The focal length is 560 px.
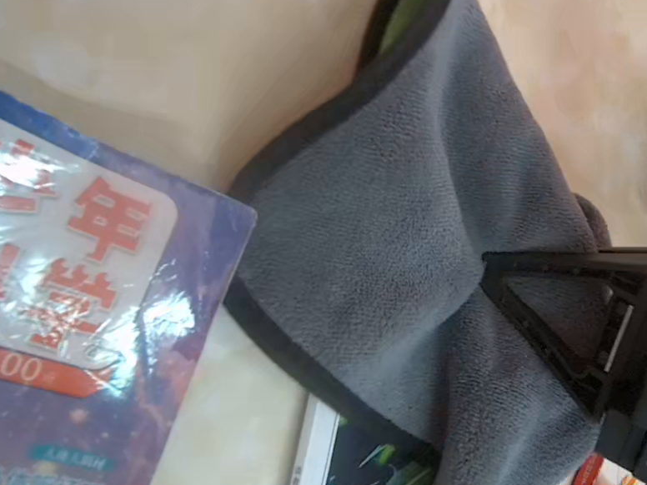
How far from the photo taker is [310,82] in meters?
0.211

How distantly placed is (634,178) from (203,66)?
32.0 centimetres

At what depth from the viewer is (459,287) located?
22.0 cm

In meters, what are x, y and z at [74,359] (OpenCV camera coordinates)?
(-0.059, 0.027, 0.159)

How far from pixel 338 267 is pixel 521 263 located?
3.09 inches

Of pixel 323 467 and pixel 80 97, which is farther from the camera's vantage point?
pixel 323 467

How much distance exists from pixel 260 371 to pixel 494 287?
98 mm

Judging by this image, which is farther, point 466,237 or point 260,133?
point 466,237

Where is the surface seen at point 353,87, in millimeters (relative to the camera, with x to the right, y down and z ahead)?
(12, -50, 195)

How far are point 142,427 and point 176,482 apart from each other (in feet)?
0.127

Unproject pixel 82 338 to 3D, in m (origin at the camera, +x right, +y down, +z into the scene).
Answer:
(-0.058, 0.022, 0.160)

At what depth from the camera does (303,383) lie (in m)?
0.209

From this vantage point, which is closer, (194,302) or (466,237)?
(194,302)

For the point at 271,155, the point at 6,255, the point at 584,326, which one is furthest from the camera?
the point at 584,326

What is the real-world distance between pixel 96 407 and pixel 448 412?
13.5 centimetres

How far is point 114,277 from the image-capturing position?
0.531ft

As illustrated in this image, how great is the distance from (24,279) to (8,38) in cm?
5.8

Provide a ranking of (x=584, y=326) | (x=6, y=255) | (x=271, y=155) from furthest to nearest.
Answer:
(x=584, y=326)
(x=271, y=155)
(x=6, y=255)

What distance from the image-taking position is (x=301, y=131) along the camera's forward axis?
7.63 inches

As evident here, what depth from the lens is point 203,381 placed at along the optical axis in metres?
0.196

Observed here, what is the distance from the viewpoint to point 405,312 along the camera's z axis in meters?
0.212

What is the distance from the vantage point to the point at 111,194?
6.37 inches

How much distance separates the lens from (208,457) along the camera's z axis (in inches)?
7.83
